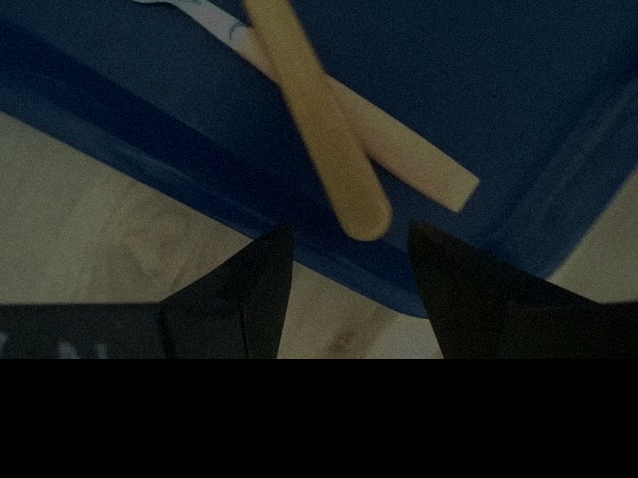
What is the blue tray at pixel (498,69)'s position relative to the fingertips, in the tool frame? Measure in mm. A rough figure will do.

69 mm right; 54 mm up; 57 mm forward

